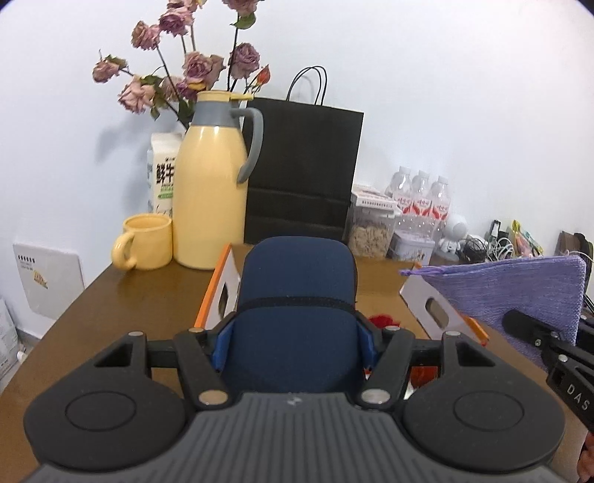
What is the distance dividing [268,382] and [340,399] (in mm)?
50

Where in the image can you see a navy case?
(297, 293)

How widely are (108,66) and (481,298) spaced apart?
0.711 m

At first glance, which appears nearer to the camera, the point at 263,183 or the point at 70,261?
the point at 263,183

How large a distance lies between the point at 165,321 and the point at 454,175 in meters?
0.802

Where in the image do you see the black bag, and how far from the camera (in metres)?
[301, 178], 0.582 metres

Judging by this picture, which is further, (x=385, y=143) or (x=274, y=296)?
(x=385, y=143)

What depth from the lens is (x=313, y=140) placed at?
0.554 m

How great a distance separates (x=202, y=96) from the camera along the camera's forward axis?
1.307ft

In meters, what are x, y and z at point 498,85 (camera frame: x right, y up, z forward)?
(0.640, 0.515, 0.582)

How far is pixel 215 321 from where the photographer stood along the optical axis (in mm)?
284

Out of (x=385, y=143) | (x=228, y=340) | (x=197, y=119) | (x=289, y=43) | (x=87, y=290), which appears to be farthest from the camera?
(x=385, y=143)

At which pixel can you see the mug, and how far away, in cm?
[144,243], 42.7 cm

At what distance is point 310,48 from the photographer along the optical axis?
0.559 meters

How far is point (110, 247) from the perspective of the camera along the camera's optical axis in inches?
28.63

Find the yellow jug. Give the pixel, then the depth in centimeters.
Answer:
(212, 201), 44.0 centimeters

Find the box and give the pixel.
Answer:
(438, 308)

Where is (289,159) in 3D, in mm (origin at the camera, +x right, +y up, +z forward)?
(-12, 190, 568)

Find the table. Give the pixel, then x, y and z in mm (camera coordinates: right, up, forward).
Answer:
[85, 319], at (-290, -98, 292)

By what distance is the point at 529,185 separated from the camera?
710 millimetres

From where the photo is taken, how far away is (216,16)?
0.504 meters

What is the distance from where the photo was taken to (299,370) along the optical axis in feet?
0.337

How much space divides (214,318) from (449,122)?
0.768 m
